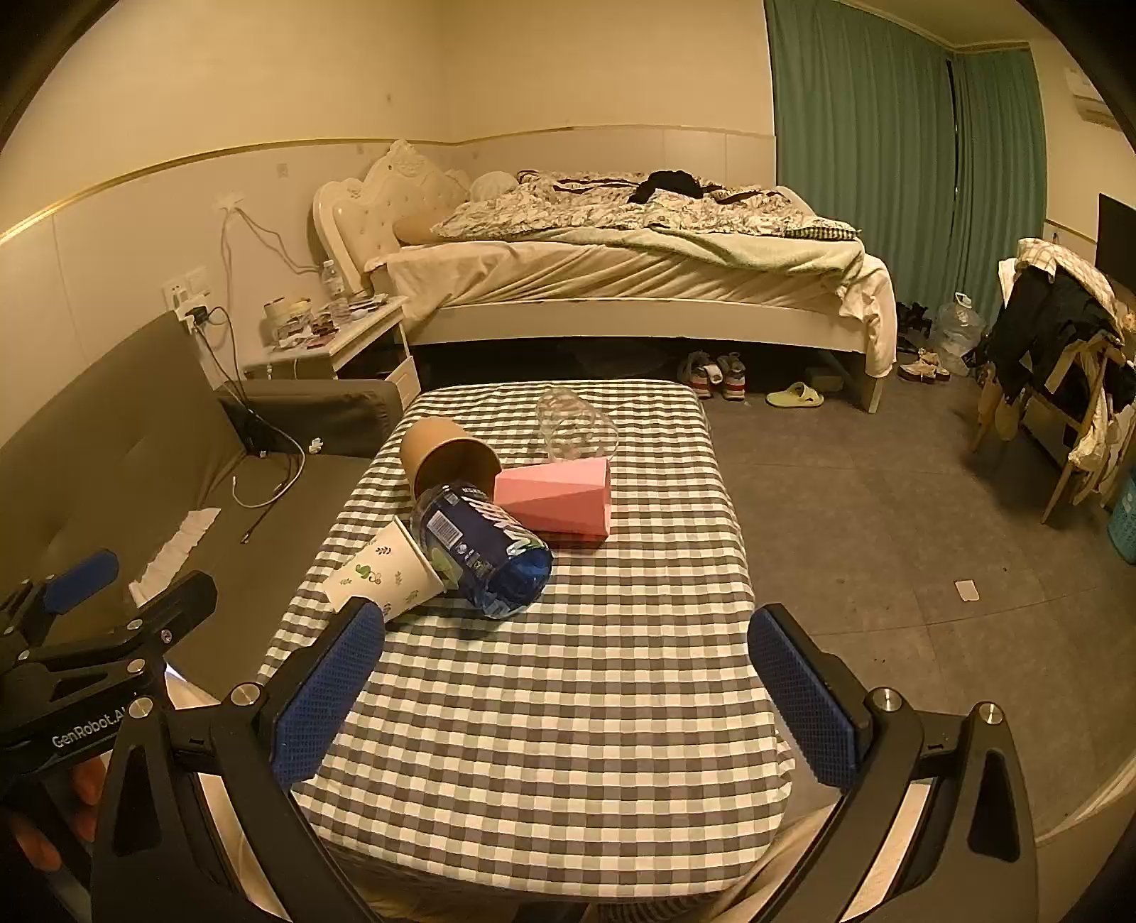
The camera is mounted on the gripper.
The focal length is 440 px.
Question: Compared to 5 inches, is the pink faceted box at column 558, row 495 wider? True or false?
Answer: false

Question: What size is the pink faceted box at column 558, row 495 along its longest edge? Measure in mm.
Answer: Looks like 98 millimetres.

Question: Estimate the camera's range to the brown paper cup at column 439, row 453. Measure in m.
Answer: Approximately 0.369 metres.

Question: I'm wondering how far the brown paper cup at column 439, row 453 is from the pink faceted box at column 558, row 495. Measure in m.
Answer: Estimated: 0.111 metres.

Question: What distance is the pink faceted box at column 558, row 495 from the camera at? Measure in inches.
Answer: Roughly 13.8 inches.

